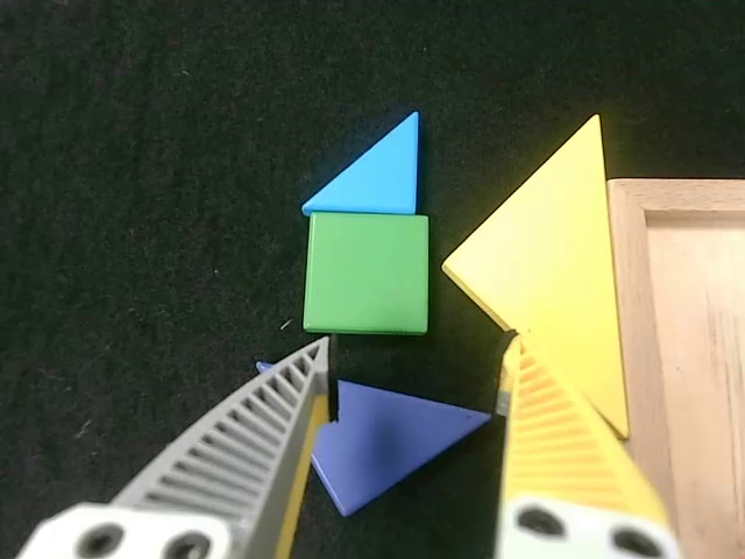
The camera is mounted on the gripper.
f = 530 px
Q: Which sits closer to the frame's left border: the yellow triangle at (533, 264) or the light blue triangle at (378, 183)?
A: the light blue triangle
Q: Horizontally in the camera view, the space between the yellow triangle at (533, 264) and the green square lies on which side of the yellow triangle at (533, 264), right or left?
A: left
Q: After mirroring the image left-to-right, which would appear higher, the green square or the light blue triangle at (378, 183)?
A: the light blue triangle
